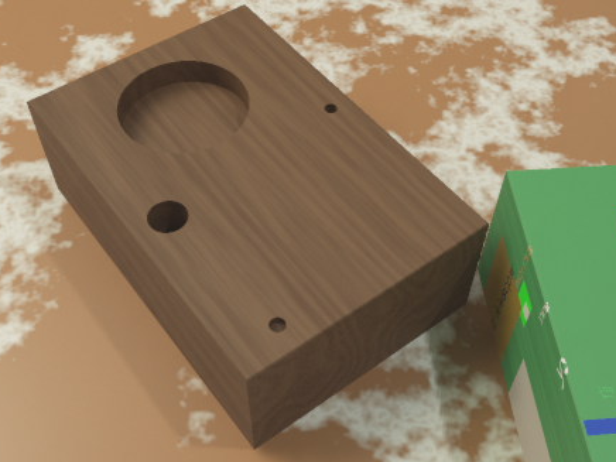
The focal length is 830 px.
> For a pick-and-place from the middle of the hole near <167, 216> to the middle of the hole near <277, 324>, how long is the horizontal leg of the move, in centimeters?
6
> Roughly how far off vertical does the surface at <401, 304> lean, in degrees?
0
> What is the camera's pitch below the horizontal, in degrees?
52
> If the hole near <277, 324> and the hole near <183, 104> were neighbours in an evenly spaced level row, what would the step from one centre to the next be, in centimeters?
11
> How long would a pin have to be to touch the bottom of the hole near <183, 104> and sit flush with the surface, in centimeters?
1
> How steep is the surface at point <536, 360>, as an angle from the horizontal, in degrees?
90
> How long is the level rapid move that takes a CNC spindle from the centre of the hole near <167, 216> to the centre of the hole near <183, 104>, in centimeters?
6
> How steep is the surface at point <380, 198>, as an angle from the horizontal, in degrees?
0
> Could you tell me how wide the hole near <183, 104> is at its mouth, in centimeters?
5
